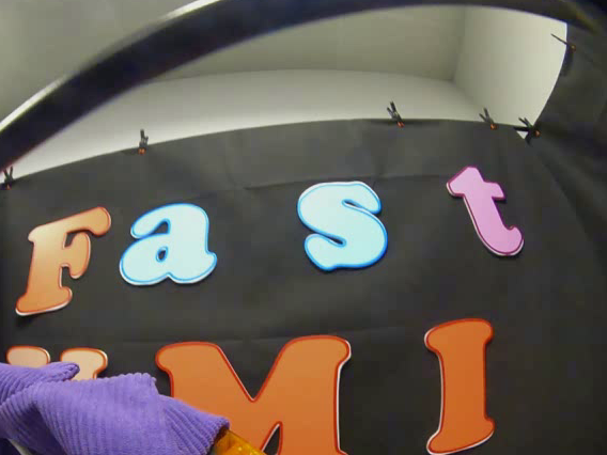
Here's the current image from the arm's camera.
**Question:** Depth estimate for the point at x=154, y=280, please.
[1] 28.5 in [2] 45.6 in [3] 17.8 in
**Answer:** 1

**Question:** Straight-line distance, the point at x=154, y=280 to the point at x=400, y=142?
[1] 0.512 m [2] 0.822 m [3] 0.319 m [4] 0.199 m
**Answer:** 2

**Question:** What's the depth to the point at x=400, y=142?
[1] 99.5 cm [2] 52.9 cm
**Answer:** 1

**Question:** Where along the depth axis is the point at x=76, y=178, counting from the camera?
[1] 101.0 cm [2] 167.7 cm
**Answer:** 1

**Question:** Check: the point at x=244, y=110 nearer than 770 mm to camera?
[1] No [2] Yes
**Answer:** 1

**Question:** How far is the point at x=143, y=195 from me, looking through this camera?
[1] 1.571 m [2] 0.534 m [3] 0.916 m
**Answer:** 3

